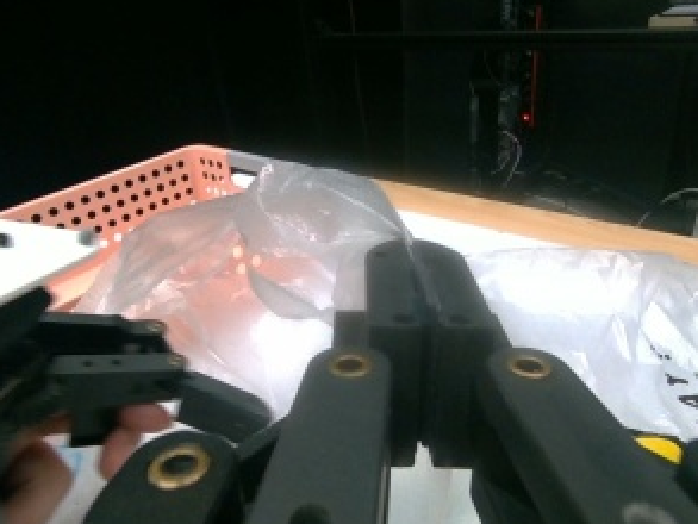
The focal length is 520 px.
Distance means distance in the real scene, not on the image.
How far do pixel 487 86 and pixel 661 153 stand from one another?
651 mm

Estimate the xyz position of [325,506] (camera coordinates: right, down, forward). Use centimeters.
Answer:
(-0.2, 2.4, 5.0)

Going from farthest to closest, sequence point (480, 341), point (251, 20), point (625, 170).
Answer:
point (625, 170) > point (251, 20) > point (480, 341)

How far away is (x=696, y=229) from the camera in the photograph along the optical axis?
1.504m

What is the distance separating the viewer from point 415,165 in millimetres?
1635

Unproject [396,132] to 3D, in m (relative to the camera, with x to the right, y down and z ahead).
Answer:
(0.146, -0.394, 1.572)

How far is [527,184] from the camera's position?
206.7cm

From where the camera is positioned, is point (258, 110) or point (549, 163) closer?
point (258, 110)

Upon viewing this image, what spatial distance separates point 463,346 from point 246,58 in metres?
1.534

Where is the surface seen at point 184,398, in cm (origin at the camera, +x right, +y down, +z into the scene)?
(-6.6, 5.5, 21.1)

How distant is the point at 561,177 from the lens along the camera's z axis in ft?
6.596

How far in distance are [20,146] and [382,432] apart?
3.987 ft

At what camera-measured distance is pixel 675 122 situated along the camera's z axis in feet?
5.060

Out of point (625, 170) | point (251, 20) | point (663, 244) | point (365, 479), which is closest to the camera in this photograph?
point (365, 479)

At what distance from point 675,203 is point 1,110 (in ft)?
6.007

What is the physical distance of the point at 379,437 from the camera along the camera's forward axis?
60 millimetres

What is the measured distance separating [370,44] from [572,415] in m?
1.435

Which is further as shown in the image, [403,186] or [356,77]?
[356,77]

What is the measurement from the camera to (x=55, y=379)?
0.188m

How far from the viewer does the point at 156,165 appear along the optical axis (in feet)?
1.844

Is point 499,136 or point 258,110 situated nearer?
point 258,110

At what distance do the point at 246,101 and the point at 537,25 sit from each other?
1179mm

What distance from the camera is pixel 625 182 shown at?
5.955 ft
